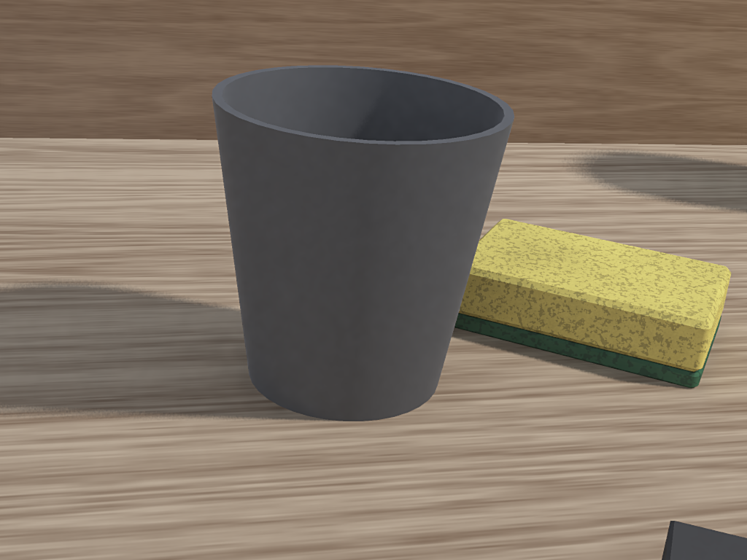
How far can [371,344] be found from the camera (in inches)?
12.65

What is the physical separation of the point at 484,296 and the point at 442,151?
10.9cm

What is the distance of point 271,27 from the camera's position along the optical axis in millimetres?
842

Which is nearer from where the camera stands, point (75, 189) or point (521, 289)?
point (521, 289)

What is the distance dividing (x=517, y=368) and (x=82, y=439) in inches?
5.87

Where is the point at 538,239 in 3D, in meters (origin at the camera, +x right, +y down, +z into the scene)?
(0.064, -0.016, 0.424)

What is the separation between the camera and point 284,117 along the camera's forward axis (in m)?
0.362

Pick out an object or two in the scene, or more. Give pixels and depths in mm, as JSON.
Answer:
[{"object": "sponge", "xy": [595, 300], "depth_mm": 376}]

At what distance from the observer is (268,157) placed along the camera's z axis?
0.298 meters

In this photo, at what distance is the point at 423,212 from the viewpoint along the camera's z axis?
302 millimetres

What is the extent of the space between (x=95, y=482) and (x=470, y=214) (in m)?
0.129

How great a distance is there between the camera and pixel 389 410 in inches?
13.31

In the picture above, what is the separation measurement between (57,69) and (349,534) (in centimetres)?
62.7

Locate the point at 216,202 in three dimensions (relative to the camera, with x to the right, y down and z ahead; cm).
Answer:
(-7.4, -3.6, 50.7)

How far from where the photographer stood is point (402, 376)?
13.10 inches

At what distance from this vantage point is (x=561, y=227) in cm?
51.1

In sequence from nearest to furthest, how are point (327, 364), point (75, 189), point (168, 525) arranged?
point (168, 525)
point (327, 364)
point (75, 189)

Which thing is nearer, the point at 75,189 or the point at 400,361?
the point at 400,361
